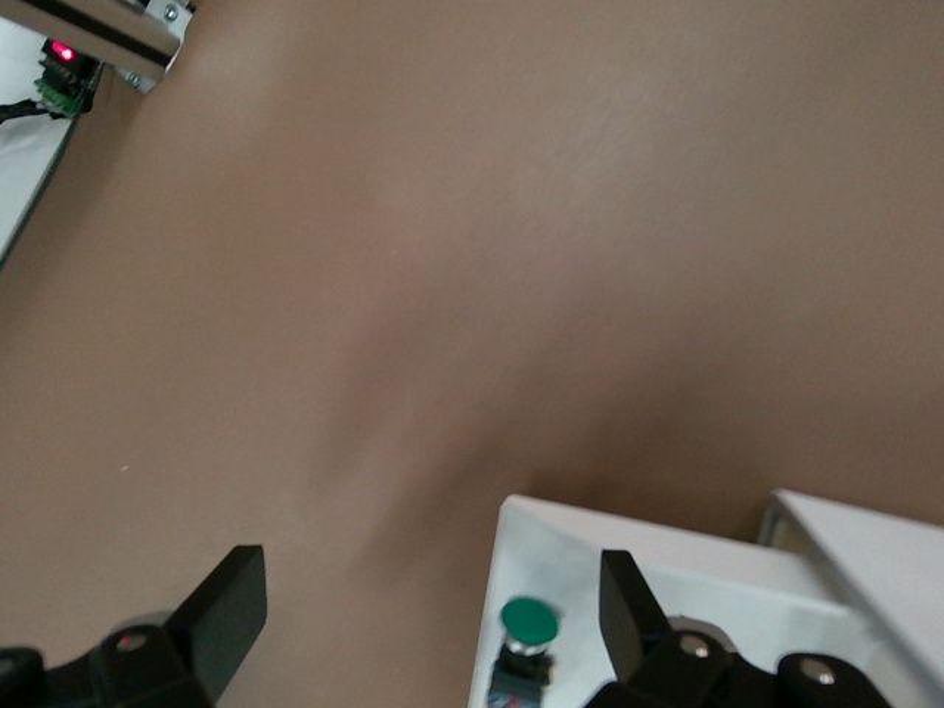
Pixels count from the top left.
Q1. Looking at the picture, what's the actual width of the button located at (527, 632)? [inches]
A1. 1.6 in

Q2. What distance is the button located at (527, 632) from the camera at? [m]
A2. 0.374 m

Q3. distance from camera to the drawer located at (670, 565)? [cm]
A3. 30.5 cm

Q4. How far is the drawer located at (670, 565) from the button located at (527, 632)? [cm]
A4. 12.1 cm

